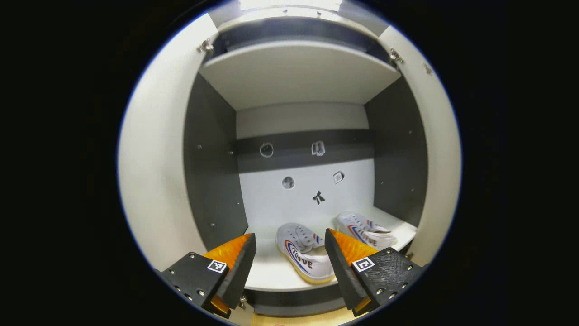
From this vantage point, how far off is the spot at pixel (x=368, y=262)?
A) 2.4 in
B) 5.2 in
A)
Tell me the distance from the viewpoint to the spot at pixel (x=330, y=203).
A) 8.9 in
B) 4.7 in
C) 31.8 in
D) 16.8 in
D)
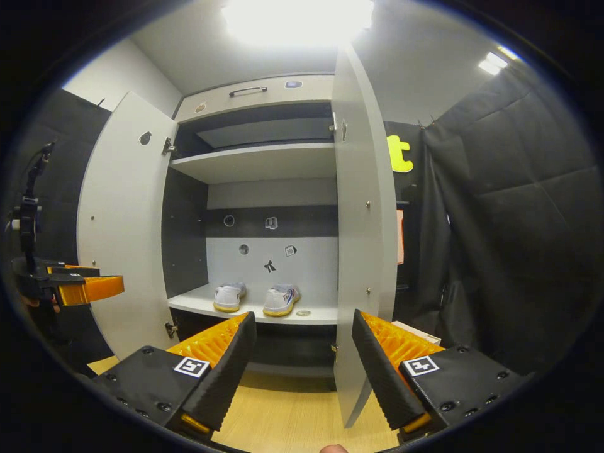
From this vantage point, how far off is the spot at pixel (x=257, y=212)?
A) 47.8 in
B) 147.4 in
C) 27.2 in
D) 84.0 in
C)
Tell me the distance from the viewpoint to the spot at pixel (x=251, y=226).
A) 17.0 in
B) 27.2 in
B)
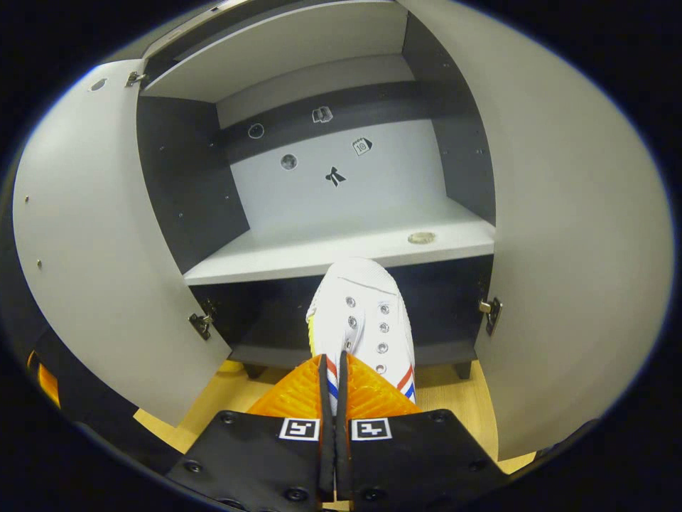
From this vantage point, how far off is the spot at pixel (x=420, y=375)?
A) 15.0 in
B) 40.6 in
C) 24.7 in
A)
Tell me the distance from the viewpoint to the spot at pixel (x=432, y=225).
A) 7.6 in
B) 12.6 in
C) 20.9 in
B)
